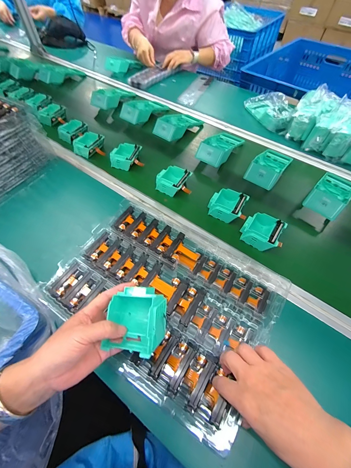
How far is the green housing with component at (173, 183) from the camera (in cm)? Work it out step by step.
Edge pixels: (156, 175), (191, 175)
Physical span ≈ 9.1 cm
Span in the image = 191 − 156 = 35 px
Focal length ≈ 220 px
Depth = focal length × physical span ÷ span in the image = 220 × 9.1 ÷ 35 = 57.2 cm
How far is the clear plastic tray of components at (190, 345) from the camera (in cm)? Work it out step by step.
Edge pixels: (45, 293), (239, 416)
Physical span ≈ 41.7 cm
Span in the image = √((239 − 45)² + (416 − 293)²) = 230 px
Depth = focal length × physical span ÷ span in the image = 220 × 41.7 ÷ 230 = 39.9 cm
